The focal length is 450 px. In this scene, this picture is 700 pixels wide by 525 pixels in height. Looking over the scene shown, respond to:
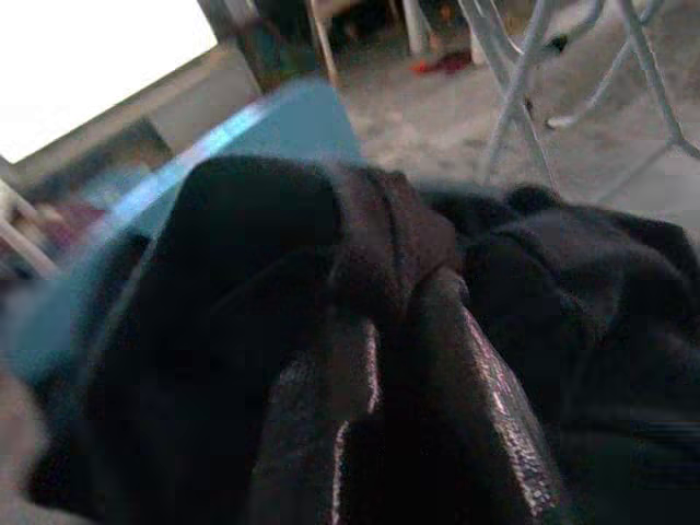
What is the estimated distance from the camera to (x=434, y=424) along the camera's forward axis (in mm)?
55

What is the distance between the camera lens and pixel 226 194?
0.09m

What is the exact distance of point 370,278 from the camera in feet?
0.21

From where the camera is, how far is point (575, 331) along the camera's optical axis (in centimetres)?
9.9

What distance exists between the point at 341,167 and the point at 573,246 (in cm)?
6.8

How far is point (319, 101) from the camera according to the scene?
443 millimetres

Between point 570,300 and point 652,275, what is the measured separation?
0.093ft

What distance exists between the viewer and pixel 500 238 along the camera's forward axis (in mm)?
117

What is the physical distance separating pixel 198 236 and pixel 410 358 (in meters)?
0.06

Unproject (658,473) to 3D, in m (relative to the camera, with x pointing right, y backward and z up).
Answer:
(0.058, -0.083, -0.039)

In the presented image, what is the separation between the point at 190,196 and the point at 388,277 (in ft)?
0.16

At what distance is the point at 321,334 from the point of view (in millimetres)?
61

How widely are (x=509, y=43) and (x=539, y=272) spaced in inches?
28.33

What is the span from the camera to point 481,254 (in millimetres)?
116

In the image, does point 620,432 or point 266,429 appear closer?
point 266,429

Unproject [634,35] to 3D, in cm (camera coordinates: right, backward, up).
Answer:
(49.8, -76.9, 41.0)

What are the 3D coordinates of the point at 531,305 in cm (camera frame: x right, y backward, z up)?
(4.1, -10.1, -0.9)

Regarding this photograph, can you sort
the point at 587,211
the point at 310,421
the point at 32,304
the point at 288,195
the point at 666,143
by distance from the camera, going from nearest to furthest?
the point at 310,421, the point at 288,195, the point at 587,211, the point at 32,304, the point at 666,143

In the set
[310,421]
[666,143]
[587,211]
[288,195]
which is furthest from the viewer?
[666,143]

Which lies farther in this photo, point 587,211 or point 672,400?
point 587,211

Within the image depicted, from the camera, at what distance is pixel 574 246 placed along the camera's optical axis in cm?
11.4

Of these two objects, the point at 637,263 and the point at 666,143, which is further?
the point at 666,143

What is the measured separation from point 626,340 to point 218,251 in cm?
9.6
